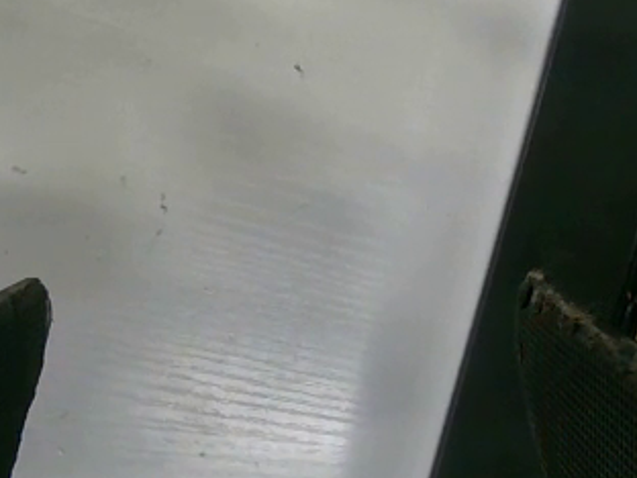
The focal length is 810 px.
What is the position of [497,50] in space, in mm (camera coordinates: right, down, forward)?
(51, -54, 229)

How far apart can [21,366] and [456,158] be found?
140 mm

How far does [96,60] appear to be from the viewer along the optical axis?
184 mm

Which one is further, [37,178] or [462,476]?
[462,476]

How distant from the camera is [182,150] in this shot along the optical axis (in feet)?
0.652

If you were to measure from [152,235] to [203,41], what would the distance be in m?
0.050

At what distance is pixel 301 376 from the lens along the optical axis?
23.2 centimetres

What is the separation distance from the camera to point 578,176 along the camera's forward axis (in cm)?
21.8

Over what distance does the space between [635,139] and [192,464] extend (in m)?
0.146

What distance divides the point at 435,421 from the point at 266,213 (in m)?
0.094

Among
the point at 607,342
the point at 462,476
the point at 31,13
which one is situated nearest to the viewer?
the point at 607,342

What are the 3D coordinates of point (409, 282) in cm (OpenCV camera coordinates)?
(2.7, 1.3, 23.8)

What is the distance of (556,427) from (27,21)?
0.451 ft

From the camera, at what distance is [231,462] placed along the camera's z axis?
230 millimetres

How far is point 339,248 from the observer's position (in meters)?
0.225

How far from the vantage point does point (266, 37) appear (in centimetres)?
20.0

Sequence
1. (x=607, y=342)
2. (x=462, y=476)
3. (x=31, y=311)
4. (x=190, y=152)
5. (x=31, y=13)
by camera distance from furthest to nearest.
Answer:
(x=462, y=476), (x=190, y=152), (x=31, y=13), (x=31, y=311), (x=607, y=342)

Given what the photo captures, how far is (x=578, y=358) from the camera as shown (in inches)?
4.38

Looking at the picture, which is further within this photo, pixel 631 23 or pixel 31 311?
pixel 631 23

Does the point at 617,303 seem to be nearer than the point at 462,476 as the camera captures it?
Yes

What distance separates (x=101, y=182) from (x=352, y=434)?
0.357 feet

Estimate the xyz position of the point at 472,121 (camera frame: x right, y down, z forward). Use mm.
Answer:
(45, -34, 232)

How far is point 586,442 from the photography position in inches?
4.29
